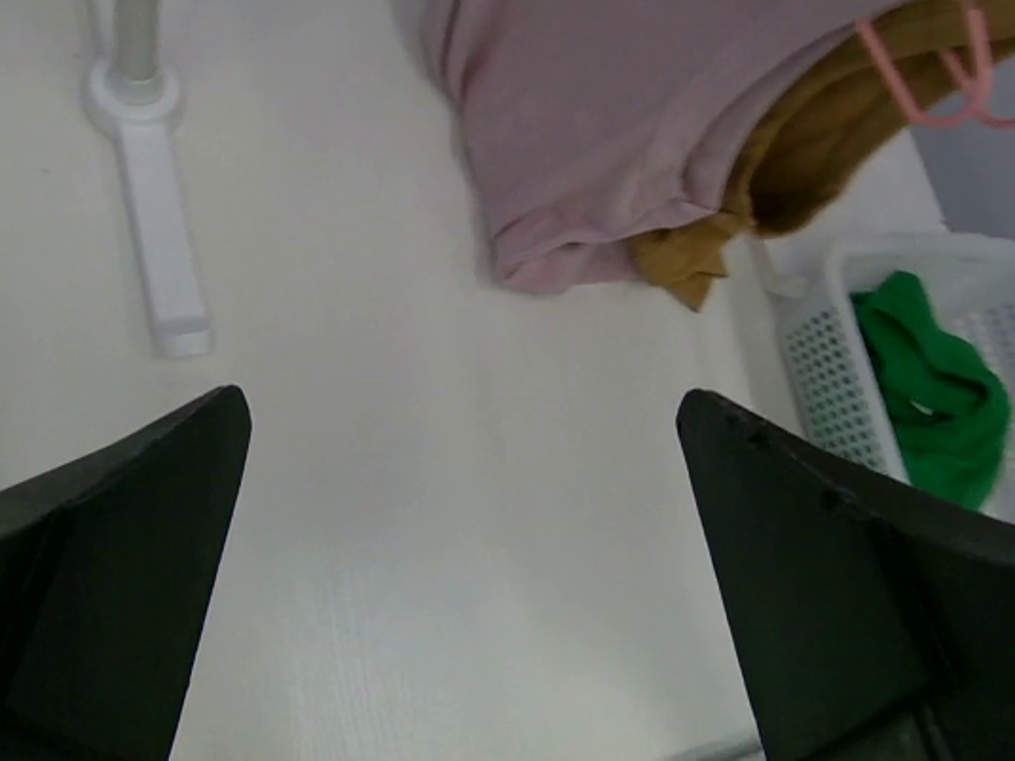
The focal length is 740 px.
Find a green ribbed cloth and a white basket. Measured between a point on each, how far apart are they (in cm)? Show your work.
Green ribbed cloth: at (945, 401), depth ≈ 58.3 cm
White basket: at (993, 296), depth ≈ 67.0 cm
Difference in the image plane ≈ 13.1 cm
Depth difference = 67.0 - 58.3 = 8.7 cm
Total distance = sqrt(difference in the image plane^2 + depth difference^2) = sqrt(13.1^2 + 8.7^2) = 15.7 cm
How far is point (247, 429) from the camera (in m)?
0.151
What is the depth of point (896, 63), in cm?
35.7
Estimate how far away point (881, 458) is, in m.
0.513
